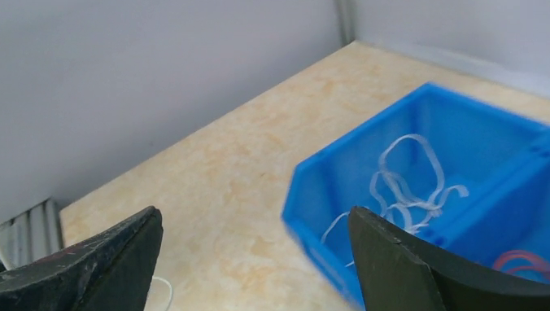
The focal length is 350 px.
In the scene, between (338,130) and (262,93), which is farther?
(262,93)

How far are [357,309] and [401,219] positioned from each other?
0.400ft

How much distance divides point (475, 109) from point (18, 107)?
2.149 ft

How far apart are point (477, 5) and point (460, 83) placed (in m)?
0.125

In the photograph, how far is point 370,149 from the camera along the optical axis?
1.366 feet

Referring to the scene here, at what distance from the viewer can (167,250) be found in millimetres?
486

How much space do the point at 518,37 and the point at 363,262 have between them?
1.939 feet

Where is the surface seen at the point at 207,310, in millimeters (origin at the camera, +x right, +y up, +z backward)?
(-79, -181, -402)

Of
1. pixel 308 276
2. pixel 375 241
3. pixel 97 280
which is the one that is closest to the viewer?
pixel 97 280

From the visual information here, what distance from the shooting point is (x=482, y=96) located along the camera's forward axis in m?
0.565

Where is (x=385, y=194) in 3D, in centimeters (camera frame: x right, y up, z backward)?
(13.9, -5.0, -44.6)

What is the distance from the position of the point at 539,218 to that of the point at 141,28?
2.055ft

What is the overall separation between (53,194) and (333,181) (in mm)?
543

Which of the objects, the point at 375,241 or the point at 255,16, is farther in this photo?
the point at 255,16

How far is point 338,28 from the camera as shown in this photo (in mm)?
838

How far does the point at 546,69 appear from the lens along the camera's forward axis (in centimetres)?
54.3

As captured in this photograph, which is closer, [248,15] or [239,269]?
[239,269]

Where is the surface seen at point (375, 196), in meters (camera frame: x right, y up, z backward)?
(0.125, -0.052, -0.442)

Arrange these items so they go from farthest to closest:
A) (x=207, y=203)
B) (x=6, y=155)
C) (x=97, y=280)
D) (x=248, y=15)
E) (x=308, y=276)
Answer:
(x=248, y=15), (x=6, y=155), (x=207, y=203), (x=308, y=276), (x=97, y=280)

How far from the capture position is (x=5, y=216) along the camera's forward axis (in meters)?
0.620

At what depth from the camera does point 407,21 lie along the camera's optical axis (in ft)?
2.333

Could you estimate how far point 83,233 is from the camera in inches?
21.90

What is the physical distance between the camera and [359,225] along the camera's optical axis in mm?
135
